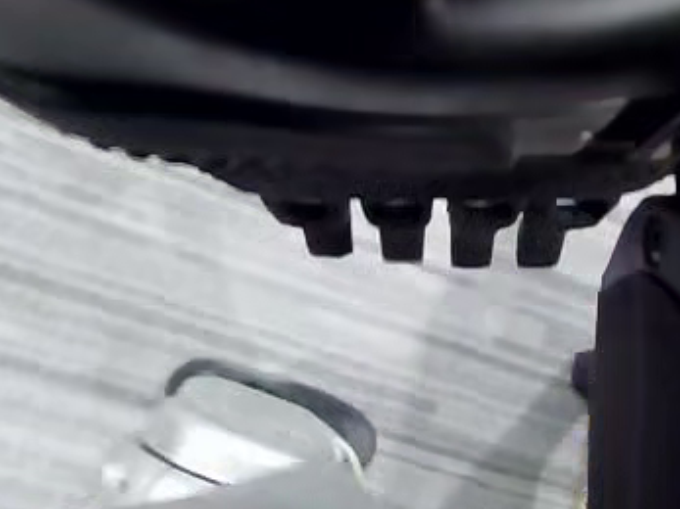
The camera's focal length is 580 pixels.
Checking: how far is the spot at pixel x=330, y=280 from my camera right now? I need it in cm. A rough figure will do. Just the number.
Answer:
58
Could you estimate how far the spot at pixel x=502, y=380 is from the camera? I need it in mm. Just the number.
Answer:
571
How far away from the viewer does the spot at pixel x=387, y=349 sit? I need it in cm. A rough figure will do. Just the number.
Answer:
57
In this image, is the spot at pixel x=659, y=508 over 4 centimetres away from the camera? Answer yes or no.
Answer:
yes
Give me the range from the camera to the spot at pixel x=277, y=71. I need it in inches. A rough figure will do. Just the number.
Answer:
2
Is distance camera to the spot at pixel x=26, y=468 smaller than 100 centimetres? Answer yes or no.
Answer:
yes
